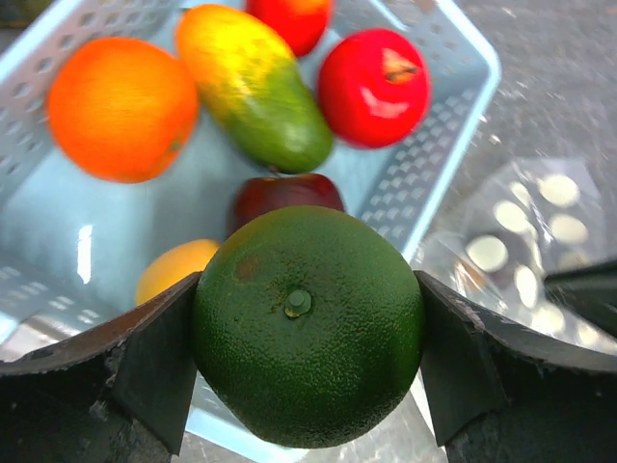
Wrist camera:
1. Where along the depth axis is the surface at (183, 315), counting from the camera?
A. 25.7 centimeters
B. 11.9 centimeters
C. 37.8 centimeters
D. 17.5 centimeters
B. 11.9 centimeters
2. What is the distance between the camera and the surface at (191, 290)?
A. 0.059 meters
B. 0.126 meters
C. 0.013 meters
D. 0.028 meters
B. 0.126 meters
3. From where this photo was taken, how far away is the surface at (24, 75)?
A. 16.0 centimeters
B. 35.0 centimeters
A. 16.0 centimeters
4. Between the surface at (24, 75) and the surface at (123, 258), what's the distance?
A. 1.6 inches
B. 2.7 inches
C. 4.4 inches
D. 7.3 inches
C. 4.4 inches
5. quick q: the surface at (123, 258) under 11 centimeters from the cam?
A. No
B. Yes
A. No
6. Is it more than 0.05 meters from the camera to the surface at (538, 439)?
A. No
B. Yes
B. Yes
